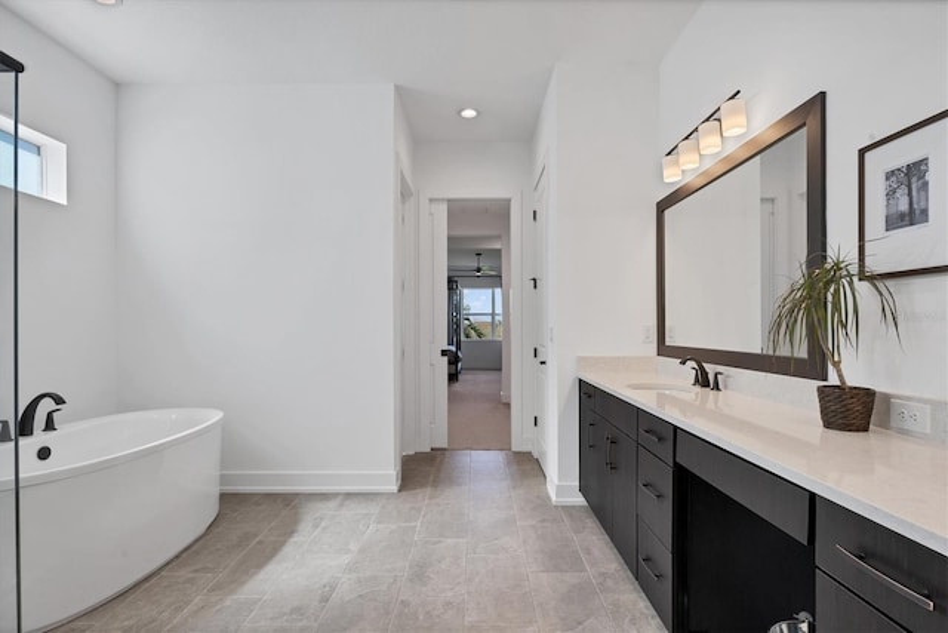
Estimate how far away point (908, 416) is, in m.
1.350
